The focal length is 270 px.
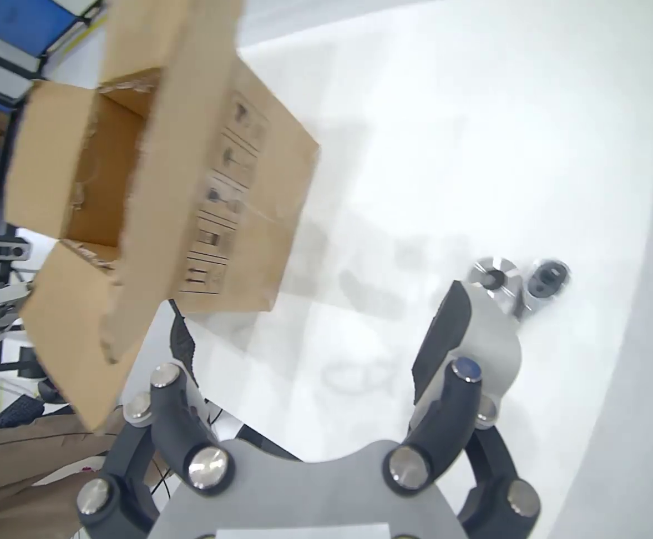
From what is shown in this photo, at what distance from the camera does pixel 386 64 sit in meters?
0.341

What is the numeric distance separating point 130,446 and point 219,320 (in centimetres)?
36.3

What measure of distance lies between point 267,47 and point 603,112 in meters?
0.472

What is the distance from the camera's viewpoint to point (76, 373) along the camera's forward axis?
26.6 cm

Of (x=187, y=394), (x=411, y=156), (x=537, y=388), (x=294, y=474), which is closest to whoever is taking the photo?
(x=294, y=474)

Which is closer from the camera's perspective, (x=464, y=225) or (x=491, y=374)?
(x=491, y=374)

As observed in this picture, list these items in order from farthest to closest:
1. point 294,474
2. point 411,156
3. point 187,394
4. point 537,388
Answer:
point 411,156 > point 537,388 > point 187,394 > point 294,474

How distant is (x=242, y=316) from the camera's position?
0.399m

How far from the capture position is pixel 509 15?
0.279m

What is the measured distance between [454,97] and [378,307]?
10.01 inches

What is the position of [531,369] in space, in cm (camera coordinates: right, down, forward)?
(18.9, 9.4, 24.3)

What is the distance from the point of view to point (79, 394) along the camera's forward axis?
0.844 feet

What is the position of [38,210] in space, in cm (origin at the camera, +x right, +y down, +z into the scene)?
(-44.3, -9.0, 38.3)

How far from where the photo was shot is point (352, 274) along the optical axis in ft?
1.086

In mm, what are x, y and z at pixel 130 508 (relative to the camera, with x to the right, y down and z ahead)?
(-48, 59, 60)

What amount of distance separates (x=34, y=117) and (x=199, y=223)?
426mm

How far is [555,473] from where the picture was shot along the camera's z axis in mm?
225

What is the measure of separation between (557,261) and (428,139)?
18.1 centimetres

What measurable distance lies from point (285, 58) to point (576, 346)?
0.529 metres

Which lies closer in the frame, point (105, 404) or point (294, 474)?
point (294, 474)

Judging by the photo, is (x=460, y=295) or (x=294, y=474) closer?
(x=294, y=474)

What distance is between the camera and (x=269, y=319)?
0.377 metres

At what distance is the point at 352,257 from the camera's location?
333 mm
